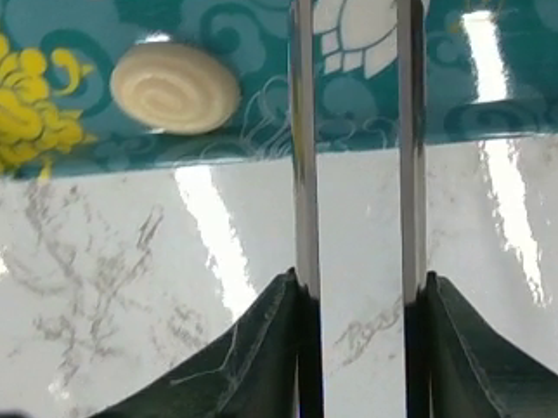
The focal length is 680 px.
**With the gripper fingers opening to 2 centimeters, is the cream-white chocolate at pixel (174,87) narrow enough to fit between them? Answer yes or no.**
no

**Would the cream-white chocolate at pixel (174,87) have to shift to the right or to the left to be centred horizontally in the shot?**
right

